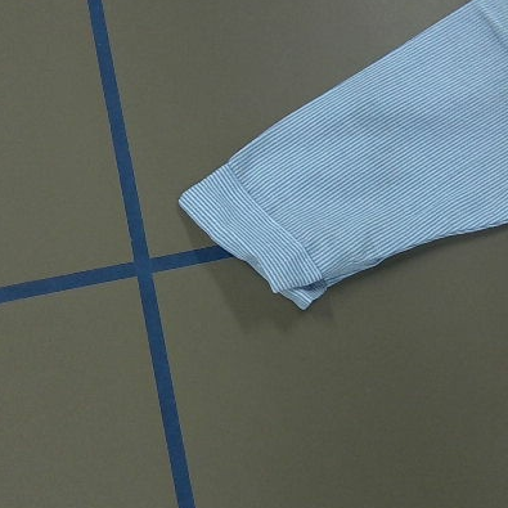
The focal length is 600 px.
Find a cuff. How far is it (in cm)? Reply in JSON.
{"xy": [223, 208], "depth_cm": 40.6}
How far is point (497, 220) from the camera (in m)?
0.44
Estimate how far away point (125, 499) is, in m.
0.36
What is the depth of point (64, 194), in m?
0.40
